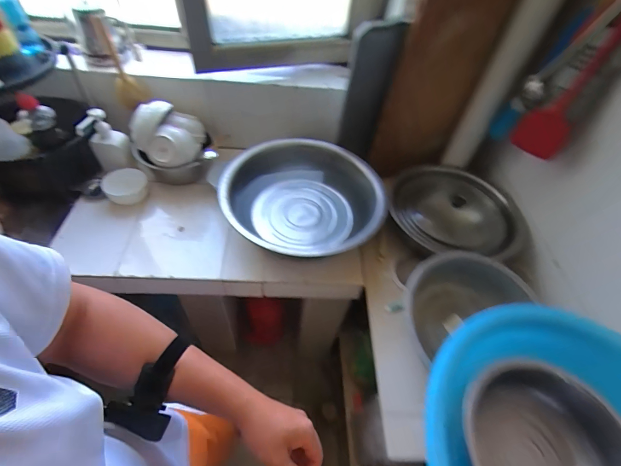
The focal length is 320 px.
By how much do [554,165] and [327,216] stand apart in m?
0.53

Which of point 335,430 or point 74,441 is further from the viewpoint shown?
point 335,430

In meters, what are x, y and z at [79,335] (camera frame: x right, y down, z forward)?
(-0.252, 0.112, 0.348)

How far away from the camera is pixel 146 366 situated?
372 mm

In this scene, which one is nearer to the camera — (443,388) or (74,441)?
(74,441)

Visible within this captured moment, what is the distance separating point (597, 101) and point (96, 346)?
0.92m

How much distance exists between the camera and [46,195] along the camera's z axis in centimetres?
79.7

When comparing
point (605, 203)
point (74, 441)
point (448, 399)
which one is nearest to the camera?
point (74, 441)

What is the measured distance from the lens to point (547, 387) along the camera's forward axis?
1.396 ft

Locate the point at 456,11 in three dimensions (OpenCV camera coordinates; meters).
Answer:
(0.298, -0.450, 0.650)

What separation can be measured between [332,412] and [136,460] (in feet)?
3.64

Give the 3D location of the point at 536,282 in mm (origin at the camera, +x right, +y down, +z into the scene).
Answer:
(526, 115, 746)

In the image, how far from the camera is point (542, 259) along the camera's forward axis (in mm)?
741

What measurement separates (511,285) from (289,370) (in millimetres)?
911

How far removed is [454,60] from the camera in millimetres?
759

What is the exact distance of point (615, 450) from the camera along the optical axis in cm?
37.3

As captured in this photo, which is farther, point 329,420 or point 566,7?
point 329,420

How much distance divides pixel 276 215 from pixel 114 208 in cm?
42.3

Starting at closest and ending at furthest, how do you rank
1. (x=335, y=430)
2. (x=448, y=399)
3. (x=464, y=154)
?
(x=448, y=399), (x=464, y=154), (x=335, y=430)

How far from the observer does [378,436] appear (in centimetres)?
72.8

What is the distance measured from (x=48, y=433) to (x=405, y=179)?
0.88m

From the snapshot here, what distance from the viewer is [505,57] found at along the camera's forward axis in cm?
74.2

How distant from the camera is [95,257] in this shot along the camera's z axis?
749 mm
